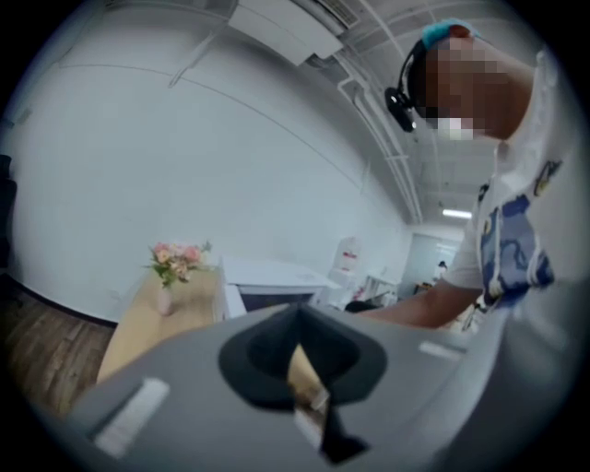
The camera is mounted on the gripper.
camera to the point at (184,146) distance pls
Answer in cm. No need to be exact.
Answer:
71 centimetres
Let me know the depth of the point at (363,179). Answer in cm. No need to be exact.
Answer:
208 centimetres
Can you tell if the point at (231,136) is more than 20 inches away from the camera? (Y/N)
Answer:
Y
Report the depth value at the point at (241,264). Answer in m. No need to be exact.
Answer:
0.48 metres
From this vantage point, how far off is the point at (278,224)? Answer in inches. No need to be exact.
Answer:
50 inches
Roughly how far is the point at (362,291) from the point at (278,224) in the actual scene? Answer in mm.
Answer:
2075 millimetres
